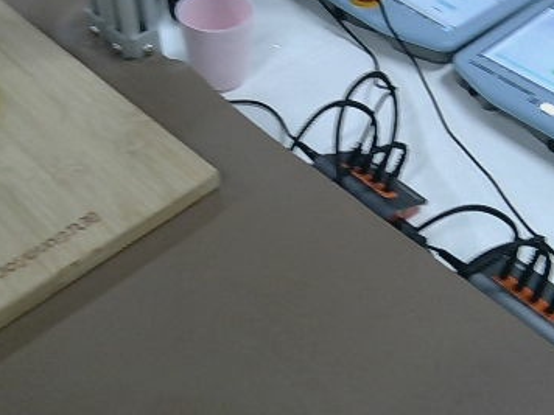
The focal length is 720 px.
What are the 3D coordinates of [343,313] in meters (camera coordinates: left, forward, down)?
(-0.042, 0.454, 0.067)

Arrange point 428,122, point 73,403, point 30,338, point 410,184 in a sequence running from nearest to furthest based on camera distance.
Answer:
1. point 73,403
2. point 30,338
3. point 410,184
4. point 428,122

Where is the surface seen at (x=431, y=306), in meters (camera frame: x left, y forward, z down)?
(-0.099, 0.455, 0.064)

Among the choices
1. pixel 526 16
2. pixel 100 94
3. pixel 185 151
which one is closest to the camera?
pixel 185 151

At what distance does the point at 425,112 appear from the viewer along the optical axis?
0.738m

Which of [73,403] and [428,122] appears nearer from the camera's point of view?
[73,403]

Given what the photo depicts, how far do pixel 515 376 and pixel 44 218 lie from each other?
1.038 ft

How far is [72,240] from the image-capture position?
0.475 m

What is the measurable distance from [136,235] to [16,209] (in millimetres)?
80

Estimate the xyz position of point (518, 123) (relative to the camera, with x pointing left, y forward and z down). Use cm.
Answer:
(-25.1, 72.8, -8.7)

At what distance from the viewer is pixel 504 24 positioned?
0.805 m

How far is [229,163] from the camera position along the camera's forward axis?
542mm

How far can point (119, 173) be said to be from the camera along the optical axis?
51.6cm

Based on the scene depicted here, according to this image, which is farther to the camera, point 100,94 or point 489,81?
point 489,81

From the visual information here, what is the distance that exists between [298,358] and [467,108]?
41.3 cm

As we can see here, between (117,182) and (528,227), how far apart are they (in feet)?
1.184

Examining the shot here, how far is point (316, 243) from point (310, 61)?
35.7 cm

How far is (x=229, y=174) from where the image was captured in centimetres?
53.4

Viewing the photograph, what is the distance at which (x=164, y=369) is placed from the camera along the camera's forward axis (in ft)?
1.407

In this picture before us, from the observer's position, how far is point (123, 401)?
16.37 inches

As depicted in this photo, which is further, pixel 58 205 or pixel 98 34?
pixel 98 34

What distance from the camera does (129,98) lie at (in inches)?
23.11

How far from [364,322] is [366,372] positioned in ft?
0.114
